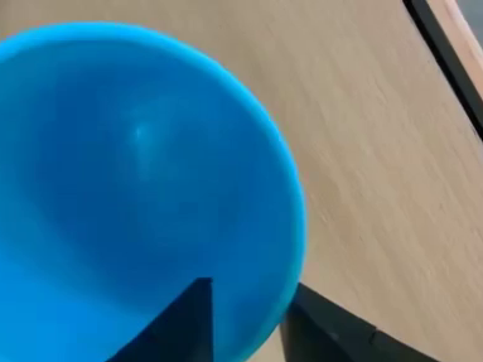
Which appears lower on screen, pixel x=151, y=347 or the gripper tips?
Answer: Pixel x=151, y=347 is lower in the image.
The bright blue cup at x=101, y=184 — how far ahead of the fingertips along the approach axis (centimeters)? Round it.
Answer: Close to 3 centimeters.
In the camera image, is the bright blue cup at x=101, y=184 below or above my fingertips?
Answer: In the camera image, the bright blue cup at x=101, y=184 is above the fingertips.
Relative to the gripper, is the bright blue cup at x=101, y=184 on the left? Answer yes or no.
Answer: Yes
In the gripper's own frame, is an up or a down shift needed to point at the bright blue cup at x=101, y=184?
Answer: It's up in the gripper's frame.
